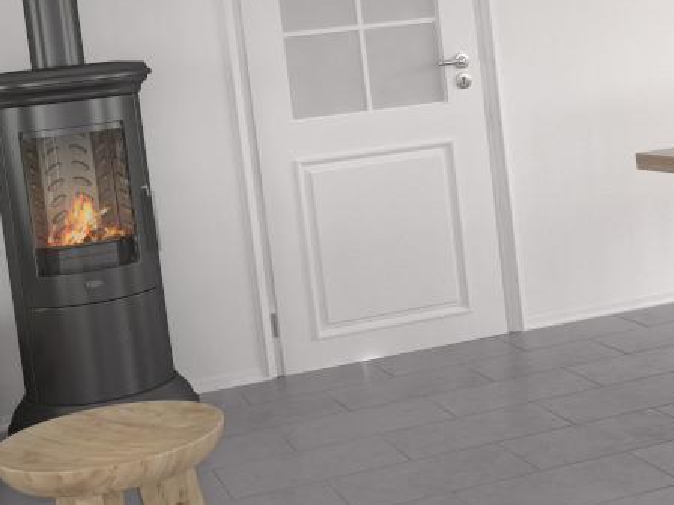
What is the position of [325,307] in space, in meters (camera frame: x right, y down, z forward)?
(-0.04, 0.20, 4.89)

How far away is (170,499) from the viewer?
2617 millimetres

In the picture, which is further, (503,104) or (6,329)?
(503,104)

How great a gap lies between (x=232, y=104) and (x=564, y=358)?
1.46m

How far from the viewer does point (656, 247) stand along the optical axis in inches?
206

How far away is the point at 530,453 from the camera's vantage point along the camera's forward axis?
144 inches

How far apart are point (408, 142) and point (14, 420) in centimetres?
170

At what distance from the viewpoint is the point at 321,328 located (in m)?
4.90

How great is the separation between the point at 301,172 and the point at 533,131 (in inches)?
36.1

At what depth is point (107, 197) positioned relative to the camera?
4041 millimetres

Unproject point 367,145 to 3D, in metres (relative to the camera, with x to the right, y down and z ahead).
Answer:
(0.11, -0.39, 4.87)

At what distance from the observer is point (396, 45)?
487 centimetres

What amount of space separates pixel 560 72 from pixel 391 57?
2.21ft

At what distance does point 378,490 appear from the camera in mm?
3520

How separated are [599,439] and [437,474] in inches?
18.8

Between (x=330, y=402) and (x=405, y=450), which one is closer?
(x=405, y=450)

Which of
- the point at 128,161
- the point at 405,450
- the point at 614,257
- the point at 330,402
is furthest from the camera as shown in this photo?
the point at 614,257

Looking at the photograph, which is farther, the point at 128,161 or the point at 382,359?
the point at 382,359

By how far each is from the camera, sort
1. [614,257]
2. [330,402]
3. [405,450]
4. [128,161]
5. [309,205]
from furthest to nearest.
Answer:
1. [614,257]
2. [309,205]
3. [330,402]
4. [128,161]
5. [405,450]

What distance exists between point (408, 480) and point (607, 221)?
1.95 m

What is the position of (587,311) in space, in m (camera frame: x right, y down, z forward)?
(0.98, 0.23, 5.18)

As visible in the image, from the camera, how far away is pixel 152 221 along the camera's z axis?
422 cm

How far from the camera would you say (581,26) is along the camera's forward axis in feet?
16.5
